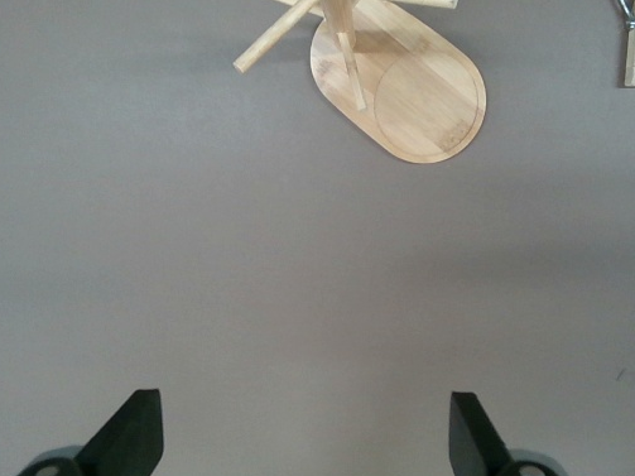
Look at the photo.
- Tell me how far into the scene the rack at pixel (399, 67) sits, measured from the camera. (Unit: inches) Round it.
= 22
- Estimate how far from the lens the point at (102, 231) is. (Unit: inches) Round it.
= 25
- How far back from the lens is the point at (5, 104) (inches)? Round it.
= 24
- Estimate the distance from the camera to the point at (624, 37). (Unit: inches) Round it.
= 21
